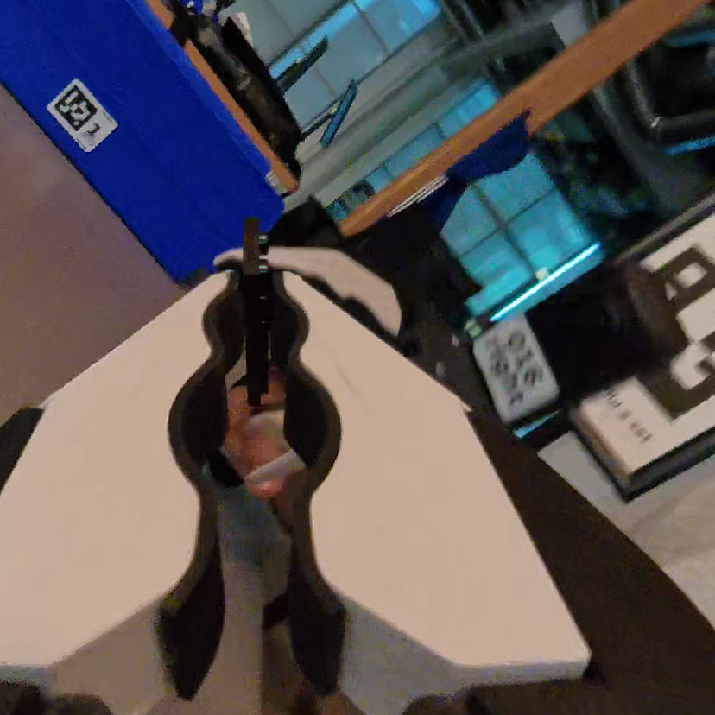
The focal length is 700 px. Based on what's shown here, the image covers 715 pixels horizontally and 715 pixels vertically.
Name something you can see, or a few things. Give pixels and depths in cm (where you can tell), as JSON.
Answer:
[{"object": "blue bin", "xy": [96, 70], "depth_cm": 44.3}, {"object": "thin black lego plate", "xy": [257, 325]}]

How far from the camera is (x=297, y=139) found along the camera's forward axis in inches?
70.55

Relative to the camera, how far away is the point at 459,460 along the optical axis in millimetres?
90

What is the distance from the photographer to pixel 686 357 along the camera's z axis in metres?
0.82

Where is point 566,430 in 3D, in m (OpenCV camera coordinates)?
(0.232, 0.082, 0.843)

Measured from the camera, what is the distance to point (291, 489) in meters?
0.31

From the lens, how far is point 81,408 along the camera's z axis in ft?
0.30

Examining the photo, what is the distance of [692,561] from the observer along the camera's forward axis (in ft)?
1.09

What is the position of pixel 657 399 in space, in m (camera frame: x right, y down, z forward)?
(0.320, 0.044, 0.816)

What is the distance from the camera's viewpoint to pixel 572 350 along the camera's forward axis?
29.4cm

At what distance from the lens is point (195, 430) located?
9.4 cm
